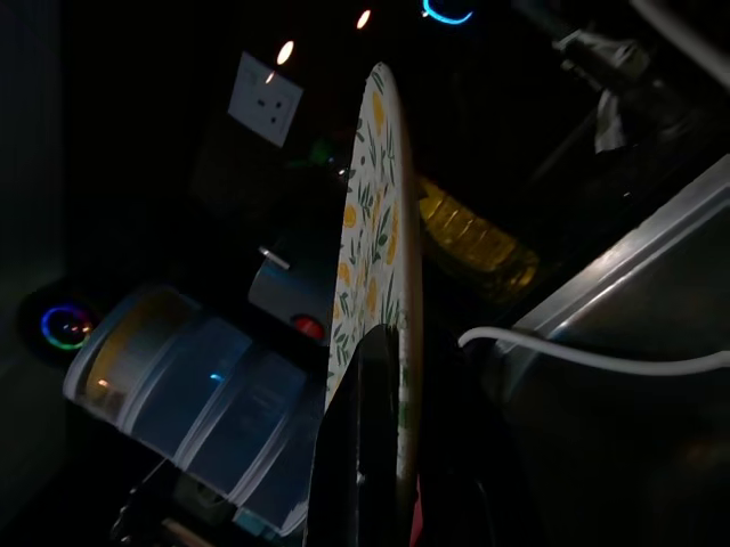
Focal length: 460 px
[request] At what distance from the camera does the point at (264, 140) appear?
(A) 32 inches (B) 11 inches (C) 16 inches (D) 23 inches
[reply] (D) 23 inches
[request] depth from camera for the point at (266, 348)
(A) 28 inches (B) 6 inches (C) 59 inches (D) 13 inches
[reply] (A) 28 inches
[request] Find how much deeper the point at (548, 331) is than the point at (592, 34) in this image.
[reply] 4 inches.
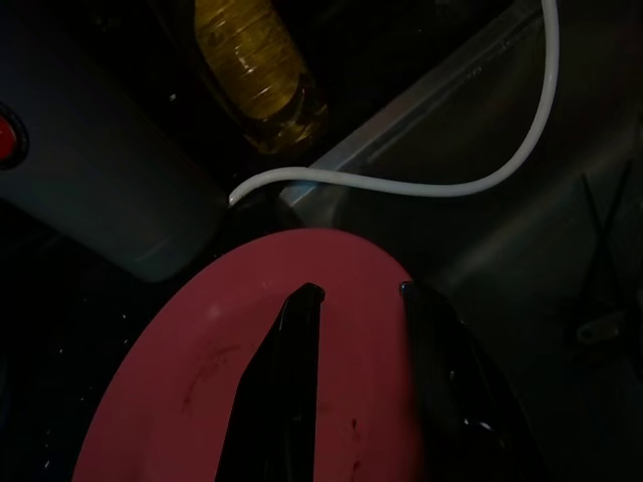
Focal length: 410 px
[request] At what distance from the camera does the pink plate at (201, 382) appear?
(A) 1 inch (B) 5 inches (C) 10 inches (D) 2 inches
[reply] (C) 10 inches
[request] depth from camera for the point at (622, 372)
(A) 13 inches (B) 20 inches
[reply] (A) 13 inches
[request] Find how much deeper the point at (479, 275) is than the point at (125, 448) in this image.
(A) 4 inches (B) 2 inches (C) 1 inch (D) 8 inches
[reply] (D) 8 inches
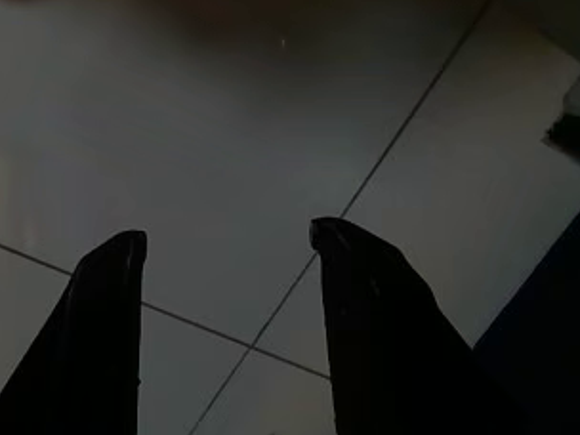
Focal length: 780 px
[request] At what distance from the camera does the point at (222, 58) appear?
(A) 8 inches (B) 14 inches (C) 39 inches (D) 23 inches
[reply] (D) 23 inches
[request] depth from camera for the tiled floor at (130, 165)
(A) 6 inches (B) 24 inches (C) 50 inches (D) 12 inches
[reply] (B) 24 inches
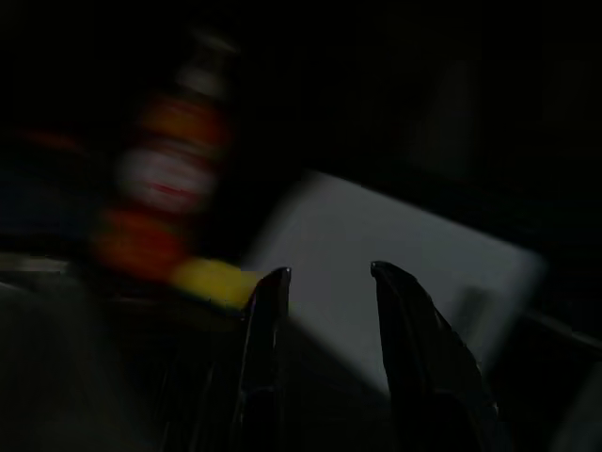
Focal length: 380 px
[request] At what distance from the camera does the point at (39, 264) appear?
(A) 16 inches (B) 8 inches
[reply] (A) 16 inches
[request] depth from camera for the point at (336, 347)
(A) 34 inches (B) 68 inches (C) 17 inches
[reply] (C) 17 inches
